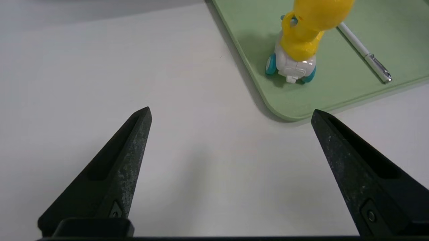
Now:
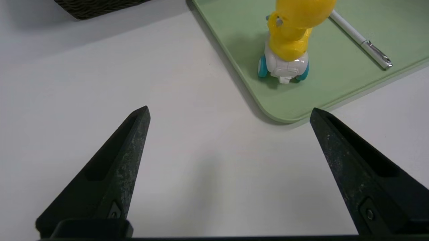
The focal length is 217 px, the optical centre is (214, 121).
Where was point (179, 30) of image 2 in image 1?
[192, 19]
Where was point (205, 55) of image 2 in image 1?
[216, 46]
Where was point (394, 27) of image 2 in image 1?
[397, 45]
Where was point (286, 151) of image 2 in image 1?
[286, 147]
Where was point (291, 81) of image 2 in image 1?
[297, 81]
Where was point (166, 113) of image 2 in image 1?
[173, 97]
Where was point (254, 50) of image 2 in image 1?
[264, 48]
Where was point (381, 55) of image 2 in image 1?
[382, 69]
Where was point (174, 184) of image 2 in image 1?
[174, 166]
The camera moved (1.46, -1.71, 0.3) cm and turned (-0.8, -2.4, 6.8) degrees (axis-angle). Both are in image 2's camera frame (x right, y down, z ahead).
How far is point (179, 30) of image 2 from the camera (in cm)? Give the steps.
In image 1: (192, 19)
Lens distortion: small
With the camera's turn undone = (192, 19) rotated by (0.8, 2.4, -6.8) degrees = (189, 19)
Parallax in y = 19 − 30 = -11 px
Pixels from centre = 19 − 121 = -102 px
Depth = (focal length × move down − pixels from centre × move ahead) / parallax = (217 × (-1.71) − (-102) × 0.3) / (-11) = (-371.07 − (-30.6)) / (-11) = -340.47 / (-11) = 31.0 cm
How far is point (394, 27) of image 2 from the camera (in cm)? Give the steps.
In image 1: (397, 45)
Lens distortion: small
With the camera's turn undone = (397, 45) rotated by (0.8, 2.4, -6.8) degrees = (403, 16)
Parallax in y = 16 − 27 = -11 px
Pixels from centre = 16 − 121 = -105 px
Depth = (focal length × move down − pixels from centre × move ahead) / parallax = (217 × (-1.71) − (-105) × 0.3) / (-11) = (-371.07 − (-31.5)) / (-11) = -339.57 / (-11) = 30.9 cm
